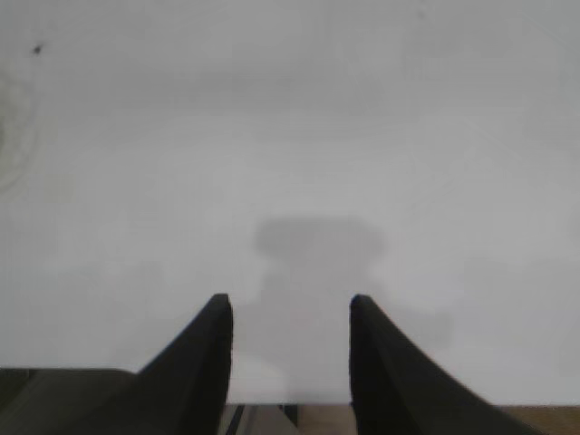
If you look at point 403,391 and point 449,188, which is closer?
point 403,391

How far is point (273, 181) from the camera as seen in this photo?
322 millimetres

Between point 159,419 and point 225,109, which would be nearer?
point 159,419

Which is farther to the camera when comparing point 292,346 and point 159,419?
point 292,346

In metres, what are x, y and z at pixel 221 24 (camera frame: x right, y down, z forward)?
(-0.051, -0.130, 0.334)

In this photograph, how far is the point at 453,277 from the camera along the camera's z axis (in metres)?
0.308

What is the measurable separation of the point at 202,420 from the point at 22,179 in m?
0.307

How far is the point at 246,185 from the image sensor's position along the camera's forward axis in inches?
12.71

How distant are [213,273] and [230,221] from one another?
37 millimetres

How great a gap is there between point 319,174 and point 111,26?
0.185 meters

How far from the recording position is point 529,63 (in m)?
0.319

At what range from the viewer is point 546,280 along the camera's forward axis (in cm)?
30.4

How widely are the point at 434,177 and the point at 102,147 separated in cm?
23.2

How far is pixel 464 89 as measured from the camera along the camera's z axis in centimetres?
32.0

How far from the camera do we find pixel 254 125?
32.6cm

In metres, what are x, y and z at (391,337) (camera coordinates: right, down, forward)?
(0.020, 0.027, 0.097)

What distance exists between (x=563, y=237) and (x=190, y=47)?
284mm

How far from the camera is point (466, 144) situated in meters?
0.316

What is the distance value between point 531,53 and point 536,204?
0.104 metres

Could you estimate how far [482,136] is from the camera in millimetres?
316

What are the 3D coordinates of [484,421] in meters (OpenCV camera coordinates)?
(0.028, 0.031, 0.069)
